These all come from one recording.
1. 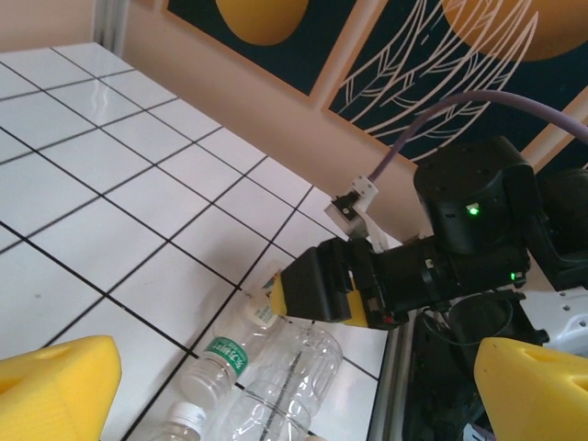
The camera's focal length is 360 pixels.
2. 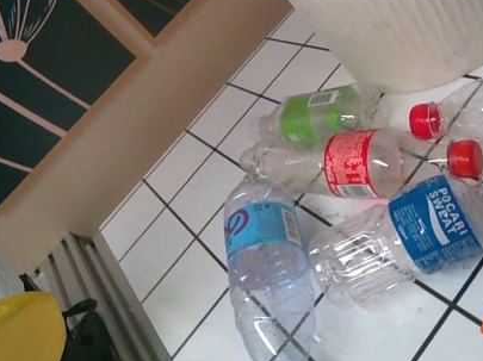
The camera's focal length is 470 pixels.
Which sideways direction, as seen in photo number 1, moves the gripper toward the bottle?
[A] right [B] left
B
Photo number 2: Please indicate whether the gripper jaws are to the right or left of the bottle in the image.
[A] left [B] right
A
